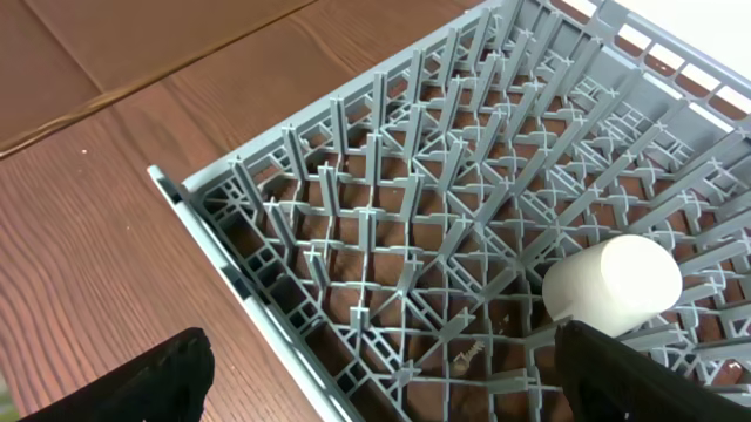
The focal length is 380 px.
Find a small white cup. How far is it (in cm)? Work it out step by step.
Position in the image: (611, 281)
Edges: (551, 317), (672, 257)
Span in the image = √((672 − 551)² + (317 − 257)²) = 135 px
Real span ≈ 10.0 cm
Distance from the camera = focal length × real span / span in the image = 380 × 10.0 / 135 = 28.1 cm
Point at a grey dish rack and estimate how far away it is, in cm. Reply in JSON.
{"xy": [194, 217], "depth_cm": 28.2}
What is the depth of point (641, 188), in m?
0.42
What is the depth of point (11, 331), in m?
0.34
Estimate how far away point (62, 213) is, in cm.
38.9
